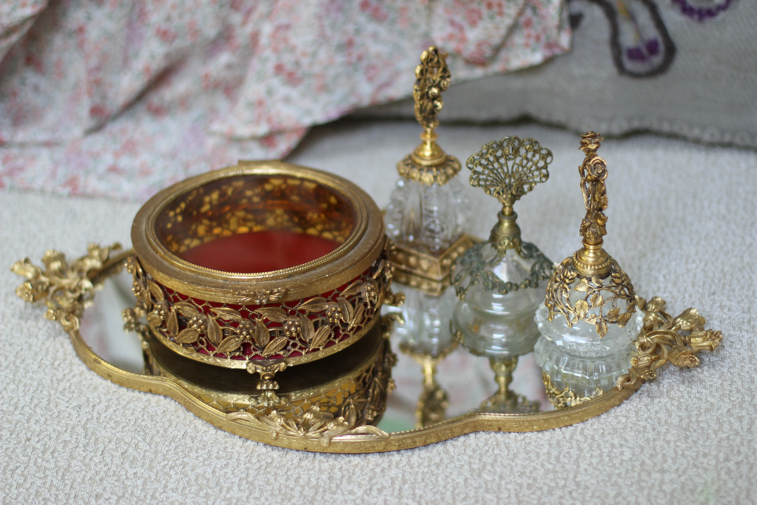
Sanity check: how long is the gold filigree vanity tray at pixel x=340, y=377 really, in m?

0.429

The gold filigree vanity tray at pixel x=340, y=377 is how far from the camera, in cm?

72.1

